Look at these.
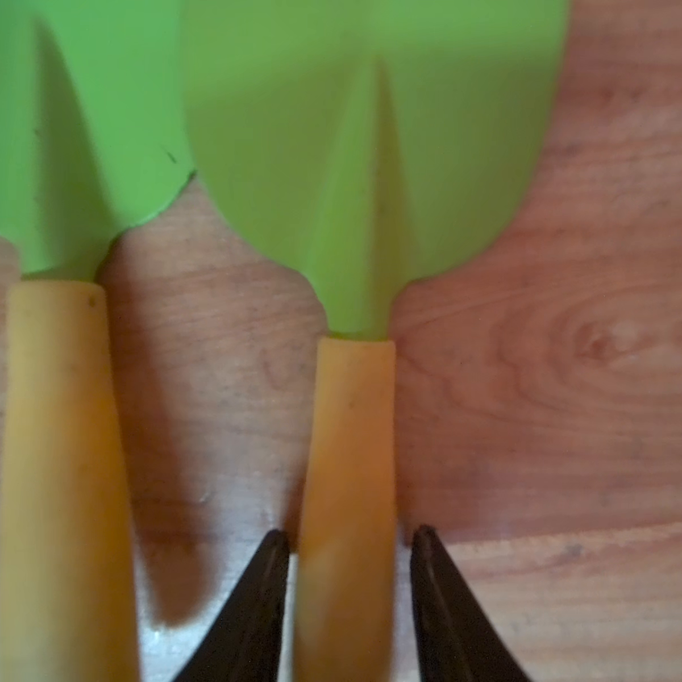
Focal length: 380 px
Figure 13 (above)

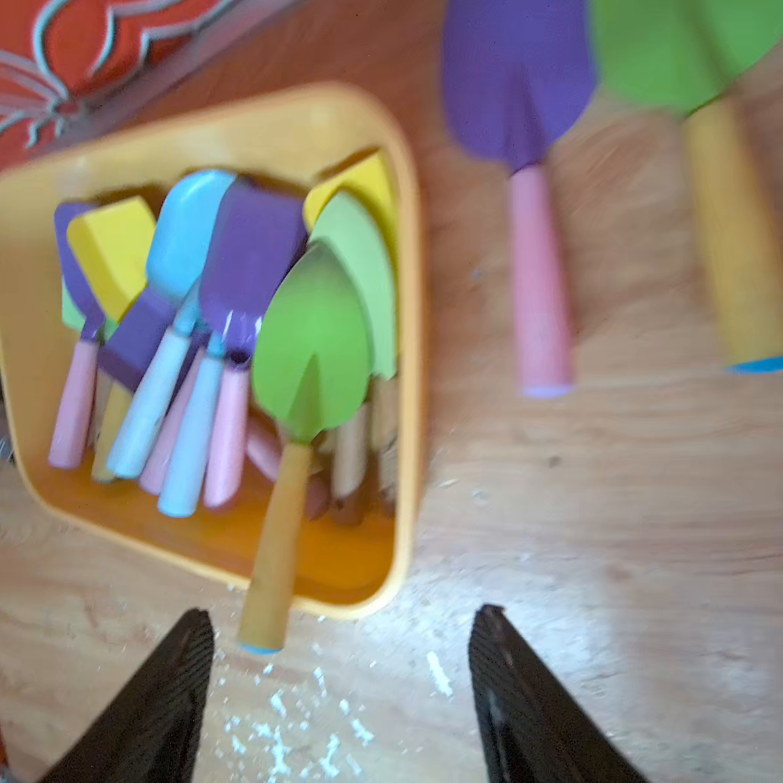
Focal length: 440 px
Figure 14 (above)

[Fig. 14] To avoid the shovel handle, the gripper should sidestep left.
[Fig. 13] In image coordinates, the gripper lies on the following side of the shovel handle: right.
